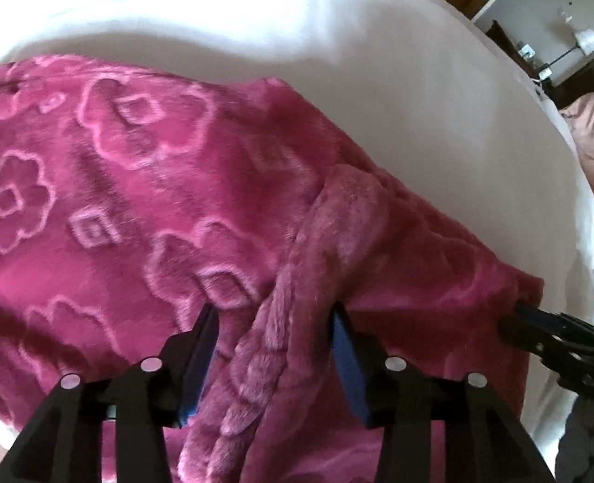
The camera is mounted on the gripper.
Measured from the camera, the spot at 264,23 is 22.9 cm away.
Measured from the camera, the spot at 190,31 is 21.1 cm away.
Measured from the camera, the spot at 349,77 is 24.1 cm away.
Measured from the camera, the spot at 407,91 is 26.1 cm away.
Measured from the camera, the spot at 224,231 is 14.6 cm away.
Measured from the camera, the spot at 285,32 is 23.1 cm away.
